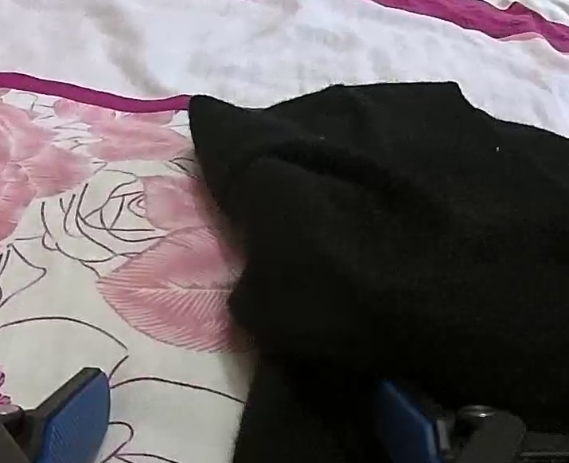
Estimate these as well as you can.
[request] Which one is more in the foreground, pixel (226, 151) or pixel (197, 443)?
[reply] pixel (197, 443)
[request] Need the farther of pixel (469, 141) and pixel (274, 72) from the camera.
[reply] pixel (274, 72)
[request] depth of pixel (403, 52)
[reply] 40.1 cm
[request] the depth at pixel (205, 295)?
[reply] 19.3 cm
